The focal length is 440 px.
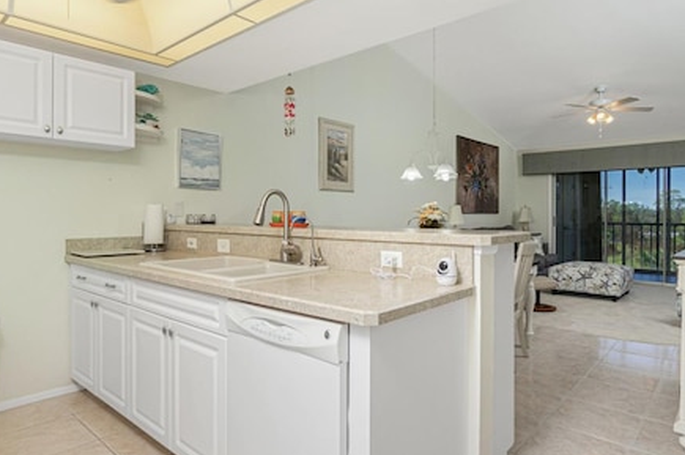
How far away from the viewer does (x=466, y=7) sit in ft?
7.50

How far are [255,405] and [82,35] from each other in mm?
2489

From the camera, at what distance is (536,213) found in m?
8.45

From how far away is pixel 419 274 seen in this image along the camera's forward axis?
1.85 metres

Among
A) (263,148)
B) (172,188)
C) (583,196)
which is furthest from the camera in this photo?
(583,196)

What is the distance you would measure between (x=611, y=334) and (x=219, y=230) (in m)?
3.84

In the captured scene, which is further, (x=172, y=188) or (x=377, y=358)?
(x=172, y=188)

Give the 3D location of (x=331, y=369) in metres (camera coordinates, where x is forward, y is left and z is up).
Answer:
(1.32, 0.03, -0.42)

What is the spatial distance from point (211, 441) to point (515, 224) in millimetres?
7771

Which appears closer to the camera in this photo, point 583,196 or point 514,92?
point 514,92

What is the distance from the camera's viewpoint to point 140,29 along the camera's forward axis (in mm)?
2958

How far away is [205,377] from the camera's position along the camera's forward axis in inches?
71.7

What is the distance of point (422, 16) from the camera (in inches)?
94.1

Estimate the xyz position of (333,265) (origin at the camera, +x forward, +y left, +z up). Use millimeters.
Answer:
(2262, 41, -194)

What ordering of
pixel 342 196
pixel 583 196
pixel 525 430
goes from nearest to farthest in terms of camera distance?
pixel 525 430
pixel 342 196
pixel 583 196

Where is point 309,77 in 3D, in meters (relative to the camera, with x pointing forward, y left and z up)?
(4.77, 0.34, 1.63)

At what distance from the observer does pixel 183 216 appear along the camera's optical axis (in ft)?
11.7

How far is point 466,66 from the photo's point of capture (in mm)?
5974

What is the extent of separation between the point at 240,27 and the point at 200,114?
4.21 ft

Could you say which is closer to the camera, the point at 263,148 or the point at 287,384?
the point at 287,384

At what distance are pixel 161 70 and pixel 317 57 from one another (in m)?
1.17

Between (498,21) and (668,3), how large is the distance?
1.60m

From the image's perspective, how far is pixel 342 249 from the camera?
221 centimetres
